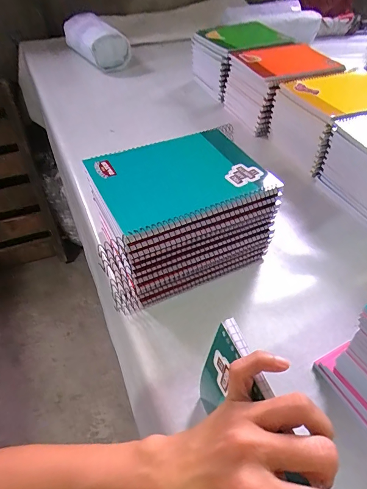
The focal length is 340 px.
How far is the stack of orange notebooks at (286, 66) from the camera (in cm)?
75.5
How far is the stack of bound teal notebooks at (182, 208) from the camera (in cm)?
46.5
